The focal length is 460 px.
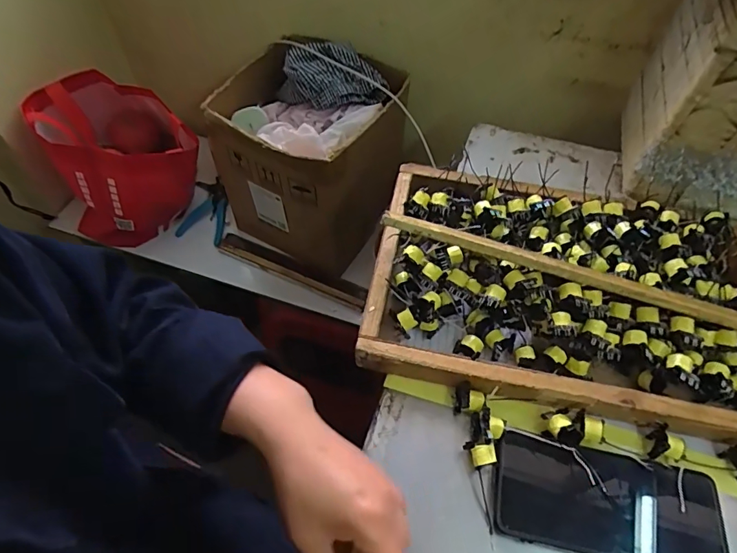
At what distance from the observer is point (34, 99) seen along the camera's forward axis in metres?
0.737

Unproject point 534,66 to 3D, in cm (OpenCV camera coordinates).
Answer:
(22.9, -28.9, 64.1)

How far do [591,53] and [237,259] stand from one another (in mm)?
600

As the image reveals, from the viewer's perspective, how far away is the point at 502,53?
639mm

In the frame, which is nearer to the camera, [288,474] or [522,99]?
[288,474]

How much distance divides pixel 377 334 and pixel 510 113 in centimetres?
47.5

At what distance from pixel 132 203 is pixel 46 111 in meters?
0.198

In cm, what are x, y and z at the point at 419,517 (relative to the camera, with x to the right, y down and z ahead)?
(3.9, 18.5, 35.6)

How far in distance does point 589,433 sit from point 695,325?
12.7cm

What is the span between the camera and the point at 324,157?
0.566 m

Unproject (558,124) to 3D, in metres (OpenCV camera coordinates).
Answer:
(0.283, -0.226, 0.691)

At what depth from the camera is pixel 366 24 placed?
2.853 ft

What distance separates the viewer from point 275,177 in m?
0.631

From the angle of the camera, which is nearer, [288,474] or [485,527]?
[288,474]

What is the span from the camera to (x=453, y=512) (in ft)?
1.166

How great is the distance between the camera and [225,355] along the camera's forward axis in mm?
314

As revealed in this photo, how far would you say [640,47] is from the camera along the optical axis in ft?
1.902

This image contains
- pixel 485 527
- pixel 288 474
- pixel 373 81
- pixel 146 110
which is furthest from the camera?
pixel 146 110

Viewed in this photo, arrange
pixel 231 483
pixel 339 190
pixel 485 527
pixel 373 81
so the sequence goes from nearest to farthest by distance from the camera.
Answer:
pixel 485 527, pixel 231 483, pixel 339 190, pixel 373 81

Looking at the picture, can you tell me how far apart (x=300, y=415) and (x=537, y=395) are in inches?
7.87

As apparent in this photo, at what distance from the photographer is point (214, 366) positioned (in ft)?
1.013

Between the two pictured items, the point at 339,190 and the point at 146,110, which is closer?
the point at 339,190

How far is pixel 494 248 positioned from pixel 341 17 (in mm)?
651
